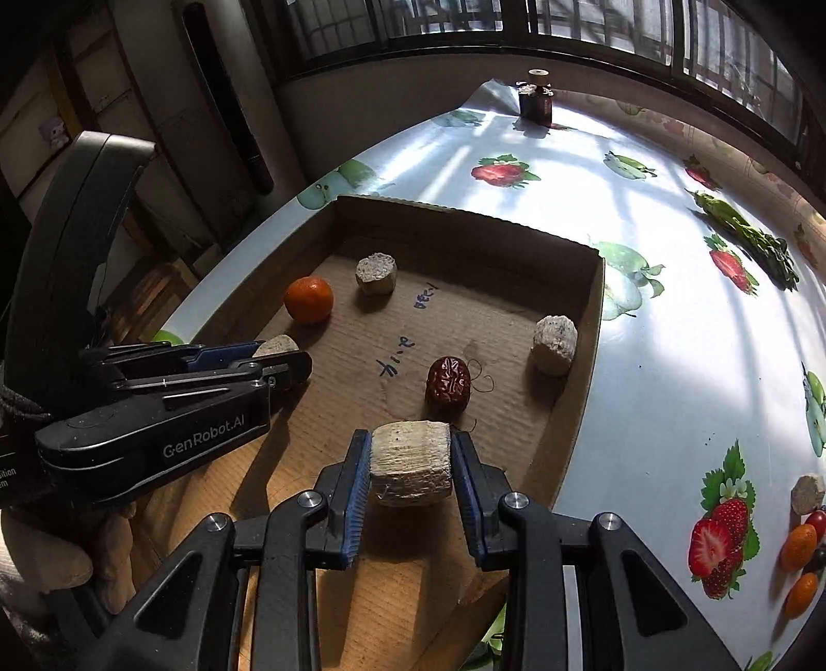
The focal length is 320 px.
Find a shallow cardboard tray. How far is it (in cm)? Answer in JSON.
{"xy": [477, 280], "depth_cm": 19.7}
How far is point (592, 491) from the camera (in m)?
0.123
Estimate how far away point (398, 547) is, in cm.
12.3
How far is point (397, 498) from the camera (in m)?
0.112
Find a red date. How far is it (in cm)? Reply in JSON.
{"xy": [448, 376], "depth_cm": 15.0}
